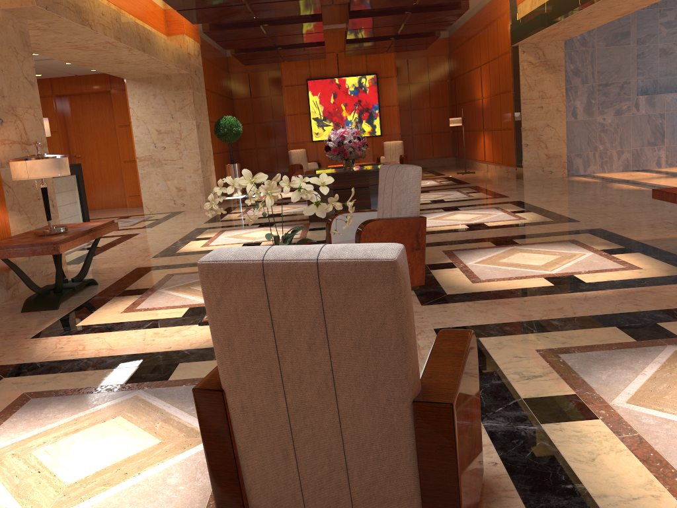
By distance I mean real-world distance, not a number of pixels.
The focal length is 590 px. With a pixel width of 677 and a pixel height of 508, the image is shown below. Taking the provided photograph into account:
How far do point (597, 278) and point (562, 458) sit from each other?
8.58ft

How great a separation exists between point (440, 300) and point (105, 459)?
2526 millimetres

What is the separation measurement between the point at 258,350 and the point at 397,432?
16.3 inches

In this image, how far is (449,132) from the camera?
61.8 feet

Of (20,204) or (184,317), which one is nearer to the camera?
(184,317)

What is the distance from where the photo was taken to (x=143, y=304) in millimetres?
4842

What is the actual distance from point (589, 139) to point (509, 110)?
1735 mm

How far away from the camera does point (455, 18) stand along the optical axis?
11380mm

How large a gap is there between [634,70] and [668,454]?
1172 centimetres

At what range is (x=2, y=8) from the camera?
573 centimetres

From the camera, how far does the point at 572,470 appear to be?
2.07 metres

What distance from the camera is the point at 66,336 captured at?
4.15 metres

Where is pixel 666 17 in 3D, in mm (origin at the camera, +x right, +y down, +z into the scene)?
(6738, -4380, 12050)

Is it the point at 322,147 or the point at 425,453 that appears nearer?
the point at 425,453

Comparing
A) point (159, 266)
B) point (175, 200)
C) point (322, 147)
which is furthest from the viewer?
point (322, 147)

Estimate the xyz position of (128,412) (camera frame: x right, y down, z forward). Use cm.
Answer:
(-102, 88, 284)

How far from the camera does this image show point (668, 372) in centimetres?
277

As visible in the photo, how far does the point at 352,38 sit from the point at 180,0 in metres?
5.85

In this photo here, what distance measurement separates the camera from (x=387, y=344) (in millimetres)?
1415

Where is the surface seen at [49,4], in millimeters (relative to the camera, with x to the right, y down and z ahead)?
(-2962, -2321, 6013)

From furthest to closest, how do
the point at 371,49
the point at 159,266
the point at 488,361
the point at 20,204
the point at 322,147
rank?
the point at 322,147
the point at 371,49
the point at 159,266
the point at 20,204
the point at 488,361

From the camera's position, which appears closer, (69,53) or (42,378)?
(42,378)

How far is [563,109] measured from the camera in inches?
471
